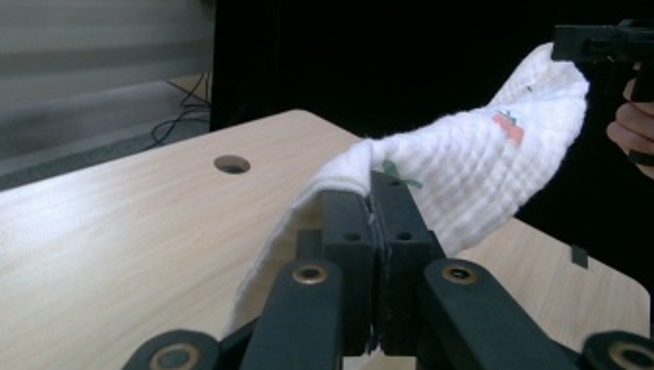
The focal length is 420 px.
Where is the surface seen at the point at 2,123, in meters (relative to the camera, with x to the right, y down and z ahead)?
(-1.193, -0.229, 1.516)

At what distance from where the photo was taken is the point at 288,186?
55.7 centimetres

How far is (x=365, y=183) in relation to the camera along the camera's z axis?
108mm

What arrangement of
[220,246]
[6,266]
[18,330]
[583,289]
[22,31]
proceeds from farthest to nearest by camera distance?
1. [22,31]
2. [583,289]
3. [220,246]
4. [6,266]
5. [18,330]

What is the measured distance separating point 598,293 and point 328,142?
42.5 centimetres

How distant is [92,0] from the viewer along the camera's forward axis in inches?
54.59

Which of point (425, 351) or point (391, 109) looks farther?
point (391, 109)

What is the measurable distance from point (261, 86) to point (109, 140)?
783mm

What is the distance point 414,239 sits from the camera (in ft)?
0.257

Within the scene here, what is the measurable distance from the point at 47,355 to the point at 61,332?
20 mm

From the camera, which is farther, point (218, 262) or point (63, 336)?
point (218, 262)

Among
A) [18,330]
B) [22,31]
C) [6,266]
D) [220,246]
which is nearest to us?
[18,330]

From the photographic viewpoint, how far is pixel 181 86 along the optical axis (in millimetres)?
2131

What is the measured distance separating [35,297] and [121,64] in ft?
4.872

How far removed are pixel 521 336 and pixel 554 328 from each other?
46.6cm

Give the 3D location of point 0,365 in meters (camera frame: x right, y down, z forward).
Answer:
(-0.226, 0.125, 0.287)

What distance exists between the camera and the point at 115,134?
5.942 feet

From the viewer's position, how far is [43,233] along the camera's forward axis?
39.2 centimetres

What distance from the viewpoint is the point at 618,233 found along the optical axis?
109.0cm

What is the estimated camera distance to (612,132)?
0.343m

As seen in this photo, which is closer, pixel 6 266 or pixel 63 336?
pixel 63 336

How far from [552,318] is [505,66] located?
0.785m

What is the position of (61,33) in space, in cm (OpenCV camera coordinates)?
(-87.2, -49.7, 135.2)
